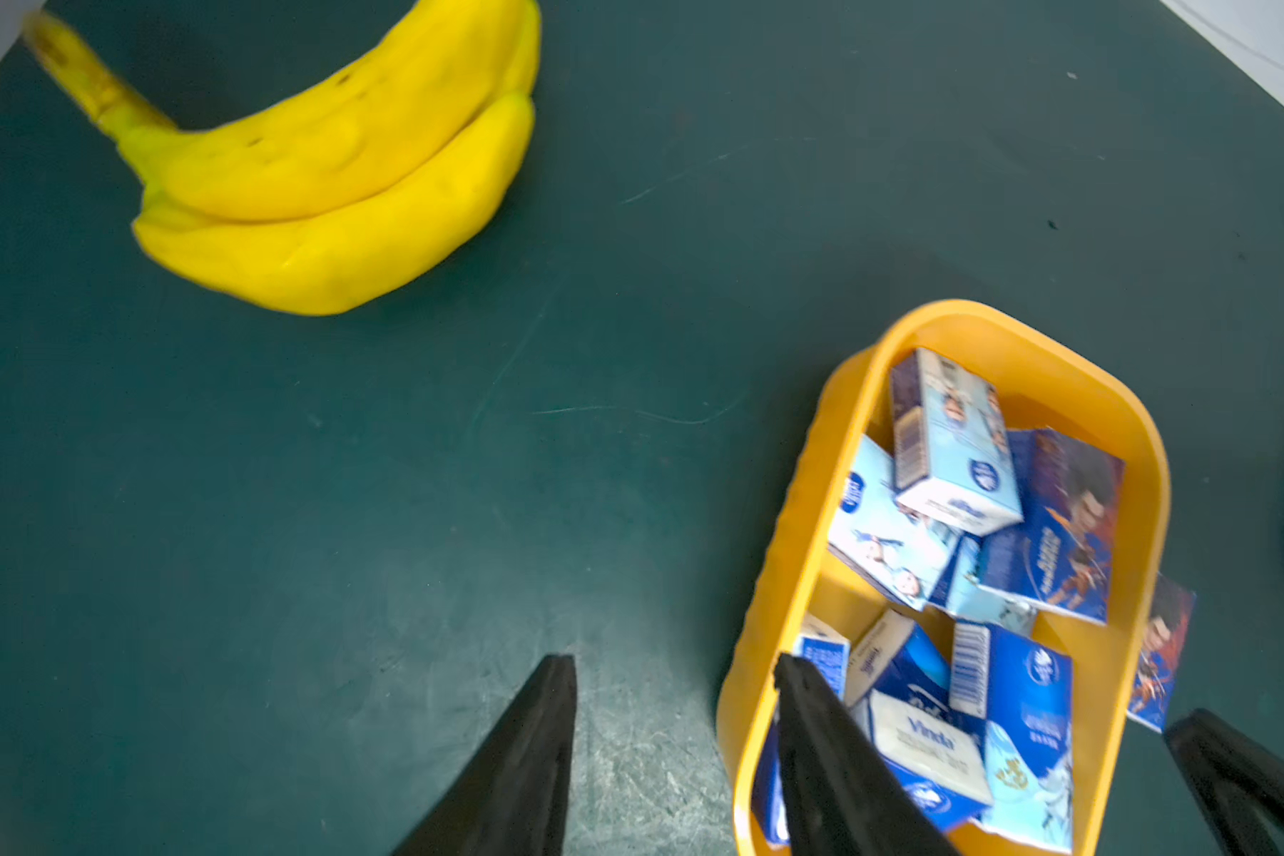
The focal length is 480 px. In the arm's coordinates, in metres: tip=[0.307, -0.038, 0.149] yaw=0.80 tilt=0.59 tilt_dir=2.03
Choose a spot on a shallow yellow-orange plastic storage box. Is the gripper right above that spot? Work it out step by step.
Shallow yellow-orange plastic storage box: at (1058, 390)
Spot straight below the gripper: (616, 556)
Error right in the image ≈ 0.213 m
Error up in the image ≈ 0.073 m
Image right, in the arm's axes = (cos(yaw), sin(yaw)) = (cos(0.80), sin(0.80)) = (0.697, 0.717)
Image up, in the arm's axes = (-sin(yaw), cos(yaw)) = (-0.717, 0.697)
Move = error right · image right + error up · image up = 0.213 · (0.697, 0.717) + 0.073 · (-0.717, 0.697) = (0.096, 0.204) m
Goal = tip + move = (0.307, -0.038) + (0.096, 0.204) = (0.403, 0.166) m
Distance to move = √(0.096² + 0.204²) = 0.225 m
Lined up (within 0.02 m)? 0.225 ≥ 0.02, so no
